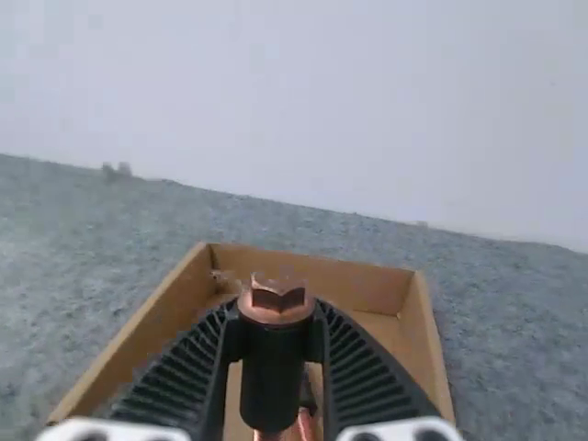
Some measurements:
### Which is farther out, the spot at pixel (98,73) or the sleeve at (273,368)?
the spot at pixel (98,73)

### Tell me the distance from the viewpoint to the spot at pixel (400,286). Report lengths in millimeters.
approx. 273 mm

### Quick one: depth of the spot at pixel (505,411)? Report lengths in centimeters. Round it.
approx. 22 cm

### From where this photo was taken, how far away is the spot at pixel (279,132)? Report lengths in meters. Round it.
approx. 0.42 m

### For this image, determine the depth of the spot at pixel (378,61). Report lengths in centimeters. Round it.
approx. 37 cm

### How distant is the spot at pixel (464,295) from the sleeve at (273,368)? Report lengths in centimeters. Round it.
approx. 23 cm

